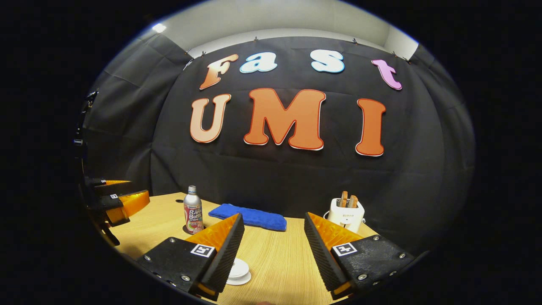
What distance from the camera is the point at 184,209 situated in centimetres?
33.8

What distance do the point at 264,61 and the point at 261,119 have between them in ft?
1.47

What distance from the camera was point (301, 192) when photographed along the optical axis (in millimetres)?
584

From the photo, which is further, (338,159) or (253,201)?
(253,201)

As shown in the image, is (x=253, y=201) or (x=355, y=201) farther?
(x=253, y=201)

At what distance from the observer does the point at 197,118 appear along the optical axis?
2.301 ft

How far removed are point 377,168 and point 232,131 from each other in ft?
2.39

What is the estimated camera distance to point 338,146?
524 millimetres

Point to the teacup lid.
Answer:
(238, 270)

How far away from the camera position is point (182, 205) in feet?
1.85

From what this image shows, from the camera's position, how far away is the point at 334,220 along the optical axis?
0.35m

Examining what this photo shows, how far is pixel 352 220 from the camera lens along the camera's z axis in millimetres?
320

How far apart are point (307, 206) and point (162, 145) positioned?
3.518 feet

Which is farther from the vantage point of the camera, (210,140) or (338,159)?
(210,140)

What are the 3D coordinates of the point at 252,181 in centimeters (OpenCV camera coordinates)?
(-9.7, 13.6, 63.4)

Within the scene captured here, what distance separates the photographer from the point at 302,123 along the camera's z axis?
0.55 metres

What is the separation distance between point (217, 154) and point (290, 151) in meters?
0.38

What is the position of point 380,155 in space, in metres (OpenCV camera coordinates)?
(0.491, -0.003, 0.470)
